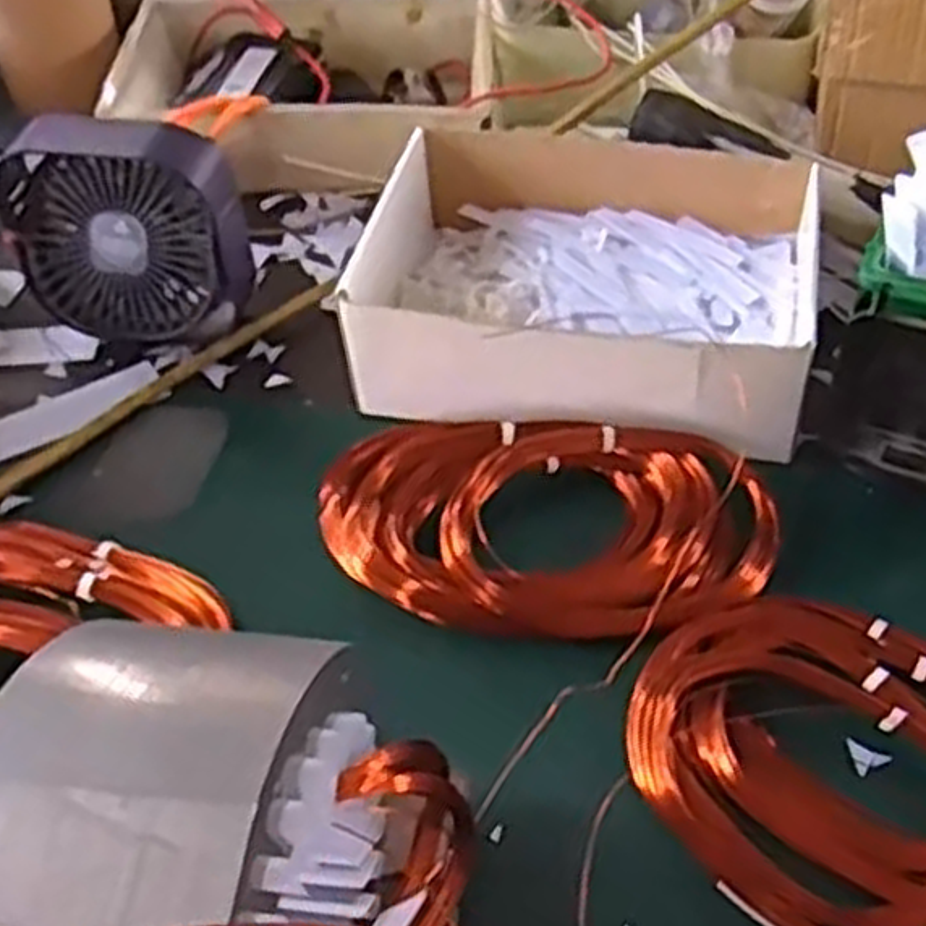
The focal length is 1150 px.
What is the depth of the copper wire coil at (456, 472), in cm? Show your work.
Edge pixels: (317, 515), (779, 545)
Real size ≈ 22.7 cm
Size in the image = sqrt((779 - 317)^2 + (545 - 515)^2) = 463 px
Distance from the camera = focal length * real size / size in the image = 1150 * 22.7 / 463 = 56.4 cm
